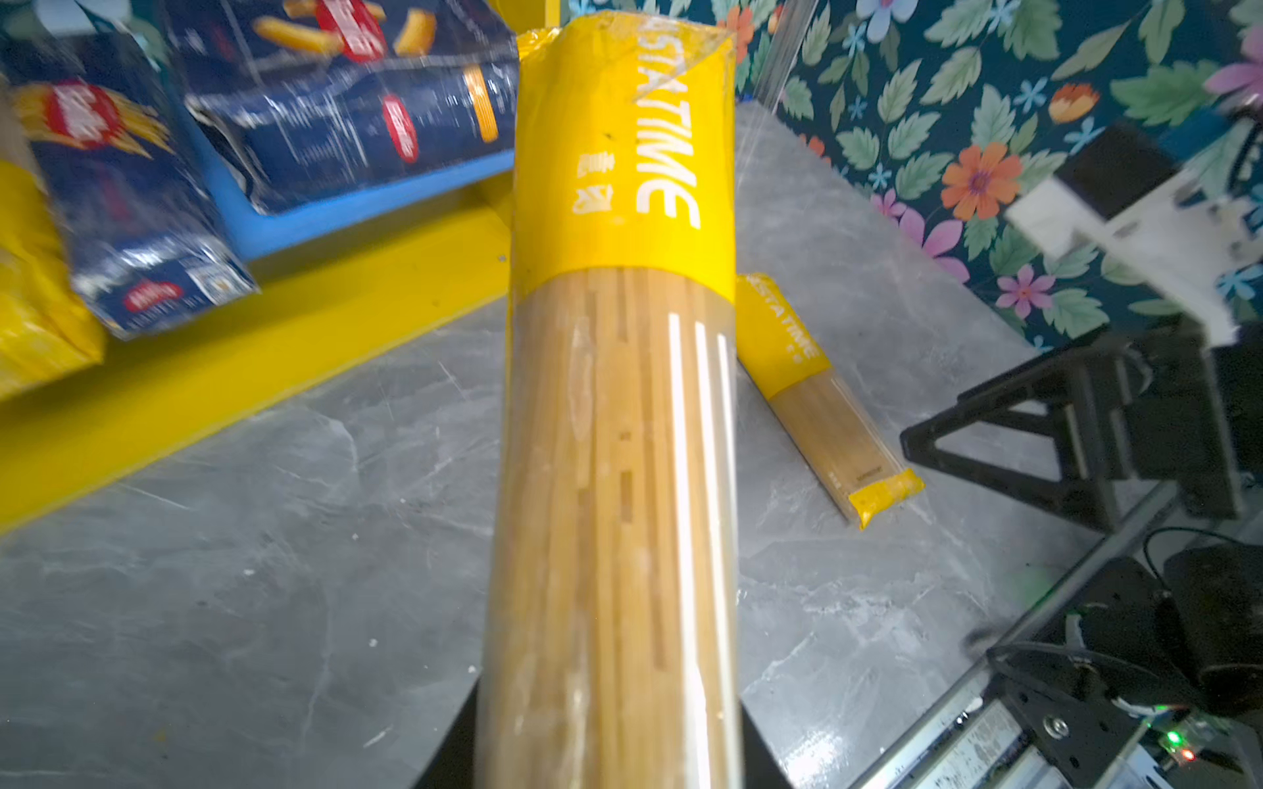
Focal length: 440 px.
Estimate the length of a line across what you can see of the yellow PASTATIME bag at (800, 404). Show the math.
Actual span ≈ 7.1 cm
Edge pixels: (779, 420), (838, 377)
Span in the image = √((838 − 779)² + (420 − 377)²) = 73 px
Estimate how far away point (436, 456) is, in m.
0.375
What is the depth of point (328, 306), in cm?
42.3
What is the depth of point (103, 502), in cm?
32.8
